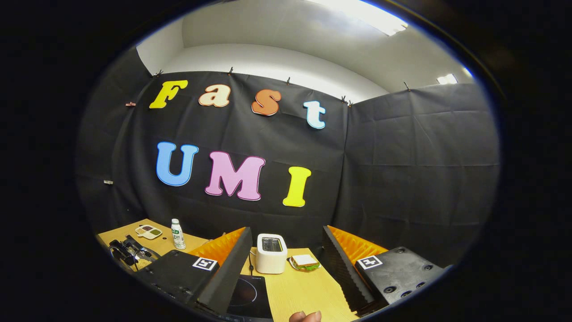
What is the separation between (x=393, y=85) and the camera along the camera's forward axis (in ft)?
5.750

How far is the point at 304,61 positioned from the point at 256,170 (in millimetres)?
1844

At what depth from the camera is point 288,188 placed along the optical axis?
977 millimetres

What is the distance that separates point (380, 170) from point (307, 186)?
548 millimetres

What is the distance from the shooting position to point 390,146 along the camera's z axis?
32.44 inches

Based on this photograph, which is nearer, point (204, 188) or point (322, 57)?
point (204, 188)

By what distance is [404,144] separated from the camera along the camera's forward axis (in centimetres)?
73.2

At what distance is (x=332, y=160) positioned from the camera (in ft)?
3.597

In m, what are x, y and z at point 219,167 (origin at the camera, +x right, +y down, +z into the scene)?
(-0.442, 0.023, 0.873)

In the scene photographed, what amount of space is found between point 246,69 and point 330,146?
4.083ft

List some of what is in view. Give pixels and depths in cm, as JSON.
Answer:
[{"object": "sandwich", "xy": [304, 261], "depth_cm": 52.5}, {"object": "white toaster", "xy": [271, 253], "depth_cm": 46.1}]

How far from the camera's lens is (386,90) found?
6.595 feet

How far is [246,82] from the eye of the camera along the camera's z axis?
38.55 inches

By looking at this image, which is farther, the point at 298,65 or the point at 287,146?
the point at 298,65

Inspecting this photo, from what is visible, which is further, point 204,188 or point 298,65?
point 298,65

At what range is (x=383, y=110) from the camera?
3.050 feet

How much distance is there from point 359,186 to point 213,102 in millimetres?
1290

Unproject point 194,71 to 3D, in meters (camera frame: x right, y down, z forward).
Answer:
(-0.811, -0.924, 0.801)
